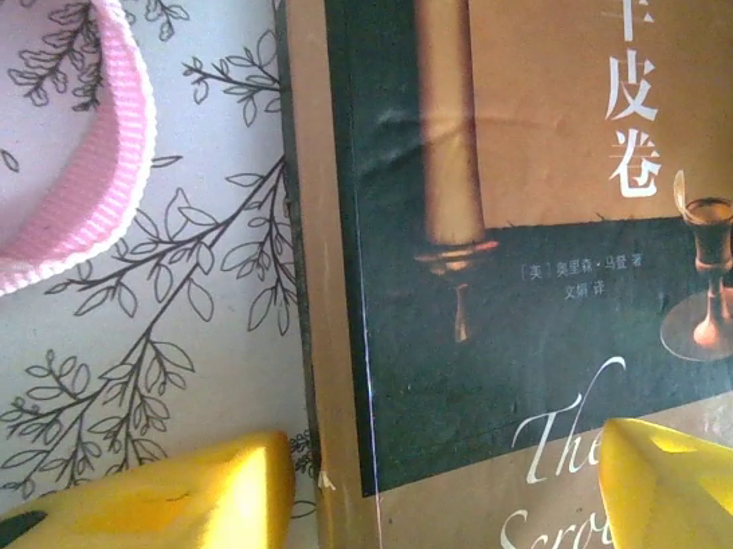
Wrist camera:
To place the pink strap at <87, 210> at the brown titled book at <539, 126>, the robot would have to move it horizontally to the right in the image.
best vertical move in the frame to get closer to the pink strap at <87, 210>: up
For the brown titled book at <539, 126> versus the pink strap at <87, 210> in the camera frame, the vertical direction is up.
